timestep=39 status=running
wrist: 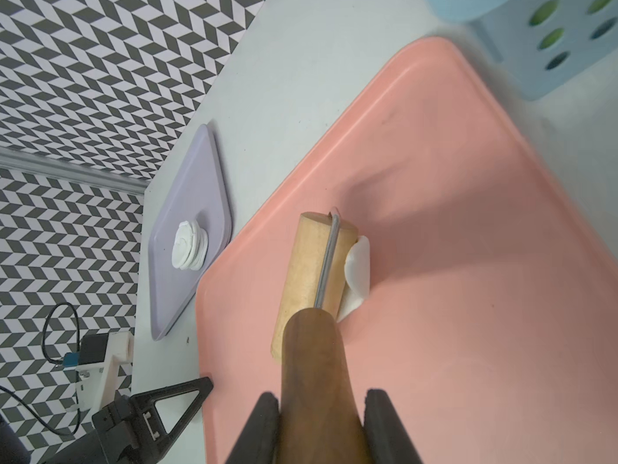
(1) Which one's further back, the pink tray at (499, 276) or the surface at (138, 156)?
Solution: The surface at (138, 156) is deeper.
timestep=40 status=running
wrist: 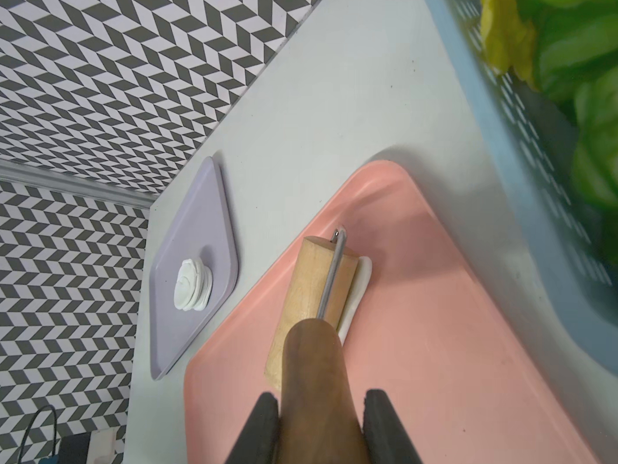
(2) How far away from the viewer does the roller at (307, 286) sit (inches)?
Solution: It's roughly 7 inches from the lens.
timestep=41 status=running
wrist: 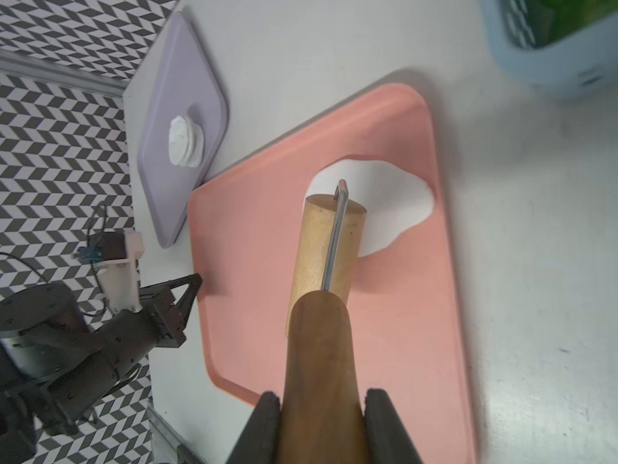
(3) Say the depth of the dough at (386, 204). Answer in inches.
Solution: 9 inches, roughly.
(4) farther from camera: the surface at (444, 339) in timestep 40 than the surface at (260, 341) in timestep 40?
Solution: no
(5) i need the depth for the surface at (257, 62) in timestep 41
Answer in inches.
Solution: Somewhere near 13 inches.
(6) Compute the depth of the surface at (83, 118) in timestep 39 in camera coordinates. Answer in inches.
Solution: I'd say 22 inches.
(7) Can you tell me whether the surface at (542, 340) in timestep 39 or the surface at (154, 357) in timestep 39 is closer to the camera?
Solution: That's the surface at (542, 340) in timestep 39.
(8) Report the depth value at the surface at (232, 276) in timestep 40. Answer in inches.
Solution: I'd estimate 13 inches.
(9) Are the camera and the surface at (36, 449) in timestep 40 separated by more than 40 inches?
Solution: no
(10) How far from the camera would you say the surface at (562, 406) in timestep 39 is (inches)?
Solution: About 5 inches.
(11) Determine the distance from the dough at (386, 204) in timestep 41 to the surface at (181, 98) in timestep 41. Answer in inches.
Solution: Close to 16 inches.
